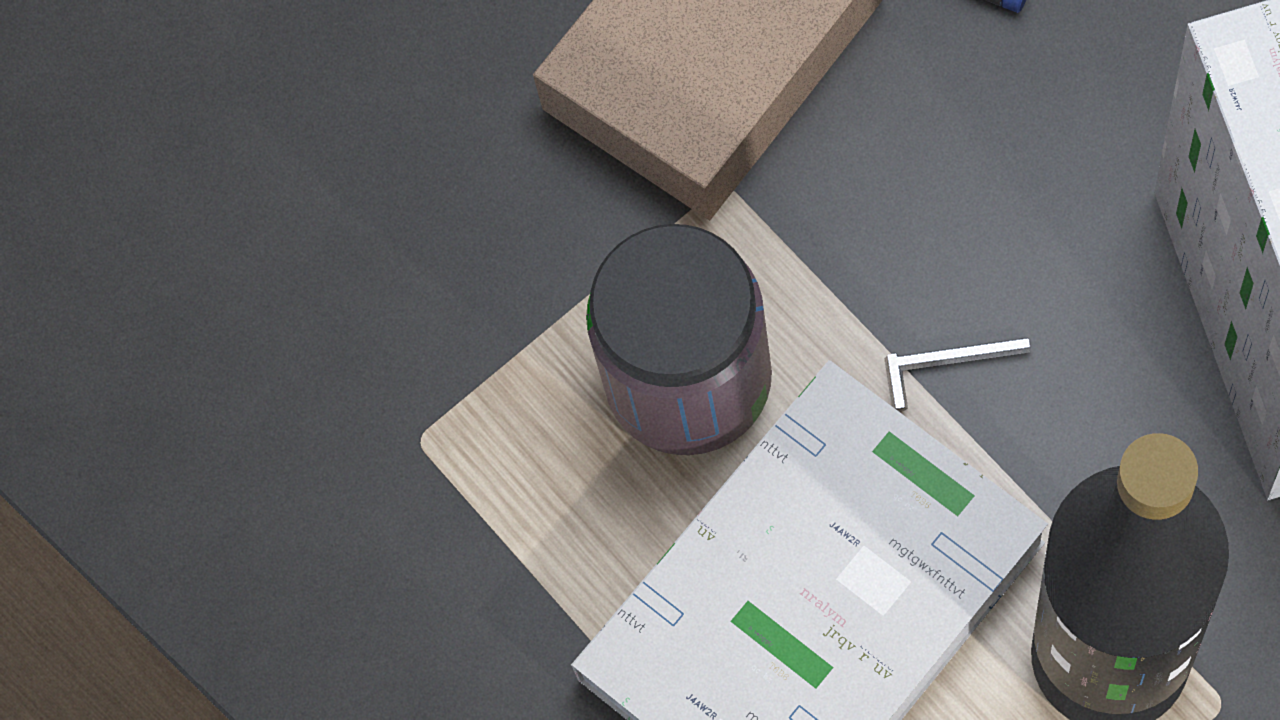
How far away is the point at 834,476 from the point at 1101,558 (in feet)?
0.783

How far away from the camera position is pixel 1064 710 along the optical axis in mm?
1444

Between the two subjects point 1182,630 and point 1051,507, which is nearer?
point 1182,630

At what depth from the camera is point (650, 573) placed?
1.459 meters

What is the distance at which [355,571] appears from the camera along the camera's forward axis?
59.35 inches

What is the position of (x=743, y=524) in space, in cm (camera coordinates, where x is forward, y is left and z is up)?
(146.3, -5.0, -7.9)

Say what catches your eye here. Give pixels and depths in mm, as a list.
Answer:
- bottle (1128, 586): 1251 mm
- book (817, 575): 1451 mm

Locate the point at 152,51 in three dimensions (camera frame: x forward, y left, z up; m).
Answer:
(1.611, 0.258, 0.163)

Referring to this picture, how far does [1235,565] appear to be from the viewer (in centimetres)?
147.1

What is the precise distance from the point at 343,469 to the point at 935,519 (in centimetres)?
29.9

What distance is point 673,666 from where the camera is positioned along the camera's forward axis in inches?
56.80

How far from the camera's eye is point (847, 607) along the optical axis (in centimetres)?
144.5

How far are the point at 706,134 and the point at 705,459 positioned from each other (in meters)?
0.162

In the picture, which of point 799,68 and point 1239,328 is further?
point 799,68

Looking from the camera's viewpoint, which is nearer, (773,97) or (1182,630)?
(1182,630)

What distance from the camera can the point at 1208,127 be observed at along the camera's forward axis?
4.496 feet

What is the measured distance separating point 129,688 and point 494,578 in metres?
0.975

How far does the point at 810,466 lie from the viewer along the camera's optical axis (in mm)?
1470
